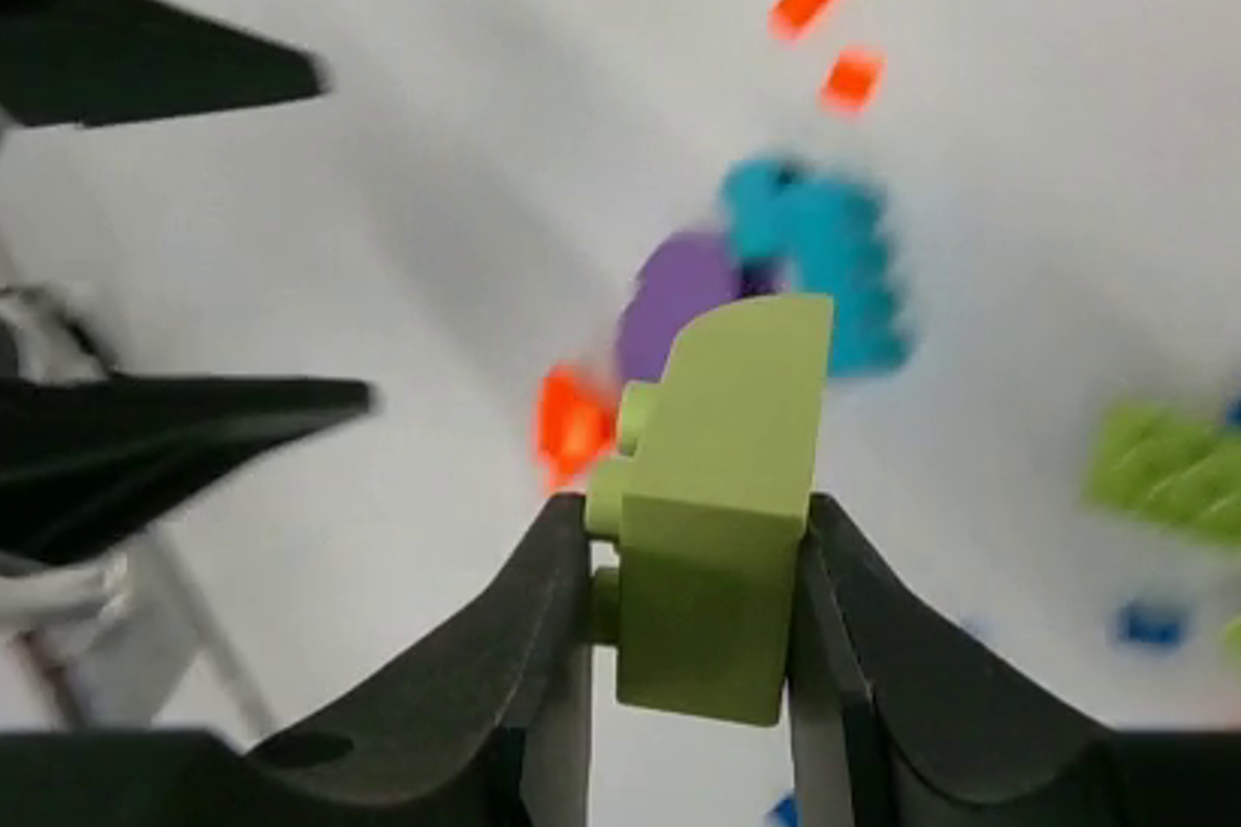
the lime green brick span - 5 centimetres.
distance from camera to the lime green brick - 14 centimetres.
